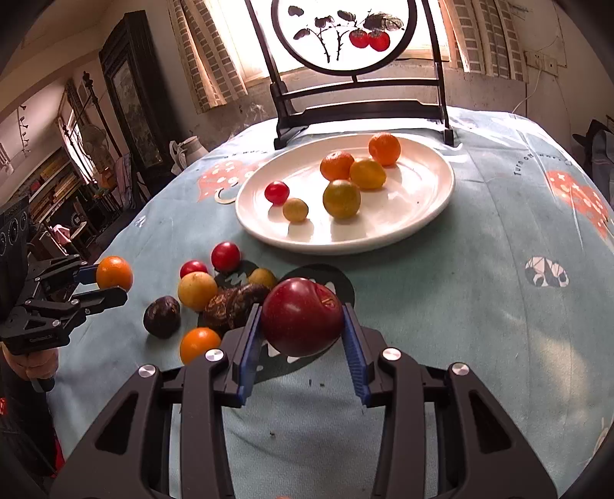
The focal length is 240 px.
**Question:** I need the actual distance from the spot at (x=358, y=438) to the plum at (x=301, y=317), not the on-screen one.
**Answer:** Roughly 8.8 centimetres in a straight line.

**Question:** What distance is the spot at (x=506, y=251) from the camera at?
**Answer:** It's roughly 14.9 centimetres from the lens.

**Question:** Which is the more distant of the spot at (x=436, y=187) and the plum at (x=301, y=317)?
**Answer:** That's the spot at (x=436, y=187).

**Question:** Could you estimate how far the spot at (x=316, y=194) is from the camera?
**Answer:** 28.5 centimetres.

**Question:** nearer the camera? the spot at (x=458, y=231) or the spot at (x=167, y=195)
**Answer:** The spot at (x=458, y=231) is in front.

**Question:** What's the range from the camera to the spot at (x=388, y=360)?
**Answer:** About 7.3 centimetres from the camera.

